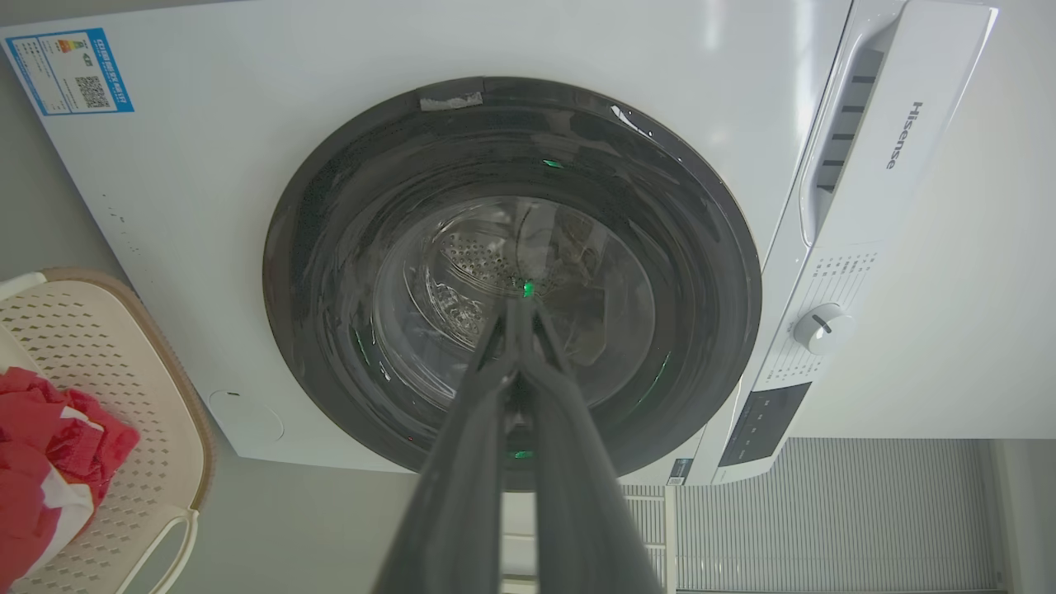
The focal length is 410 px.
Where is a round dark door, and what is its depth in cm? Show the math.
Position in the image: (330, 272)
Opposite edges: (262, 271), (760, 278)
Apparent span = sqrt((760 - 262)^2 + (278 - 271)^2) = 498 px
Actual span: about 47.7 cm
Depth = focal length * actual span / apparent span = 410 * 47.7 / 498 = 39.3 cm
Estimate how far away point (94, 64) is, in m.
0.34
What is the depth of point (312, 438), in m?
0.60
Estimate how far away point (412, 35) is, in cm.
30.9
